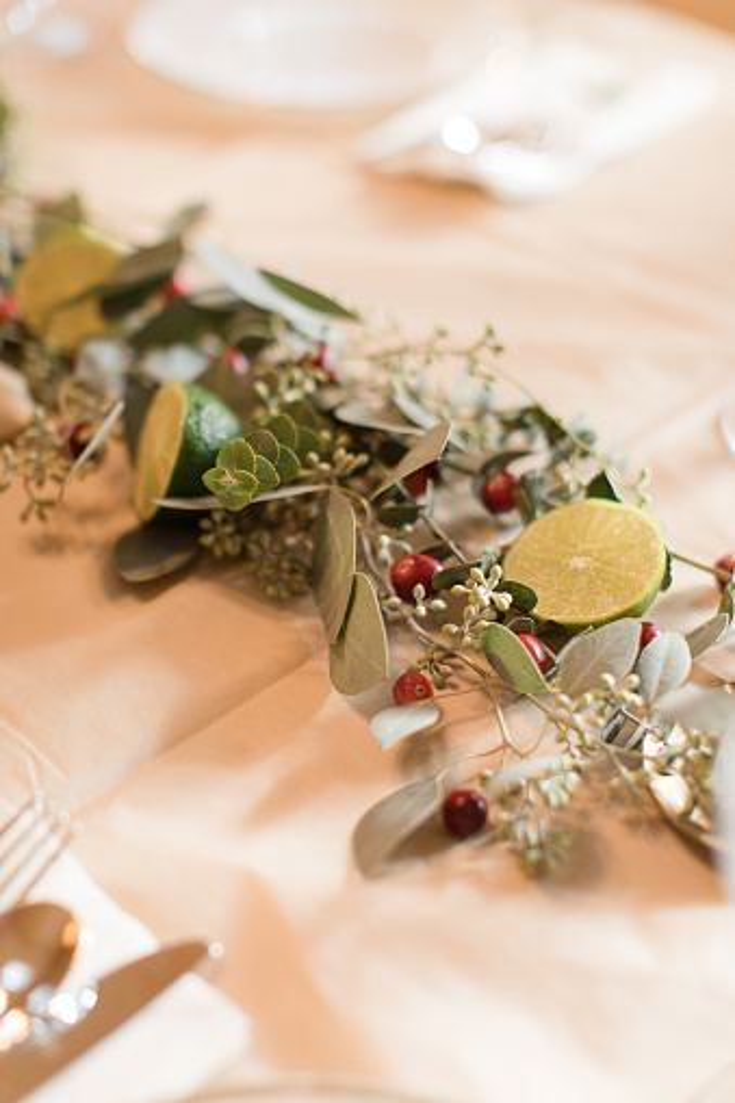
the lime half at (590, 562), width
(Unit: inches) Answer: 1.9 in
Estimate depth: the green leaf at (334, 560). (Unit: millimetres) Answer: 525 mm
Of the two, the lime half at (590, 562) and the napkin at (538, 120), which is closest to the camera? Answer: the lime half
